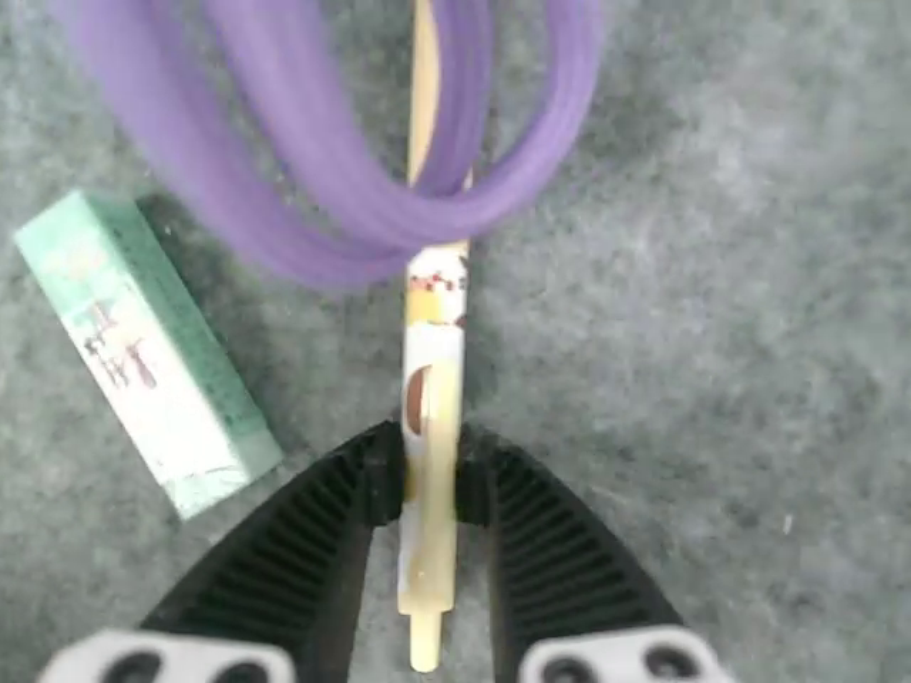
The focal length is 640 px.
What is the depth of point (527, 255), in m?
0.122
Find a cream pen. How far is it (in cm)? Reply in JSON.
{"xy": [430, 386], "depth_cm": 11.7}
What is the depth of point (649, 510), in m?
0.121
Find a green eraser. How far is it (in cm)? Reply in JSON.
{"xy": [144, 349], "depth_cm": 11.4}
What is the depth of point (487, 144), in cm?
12.3
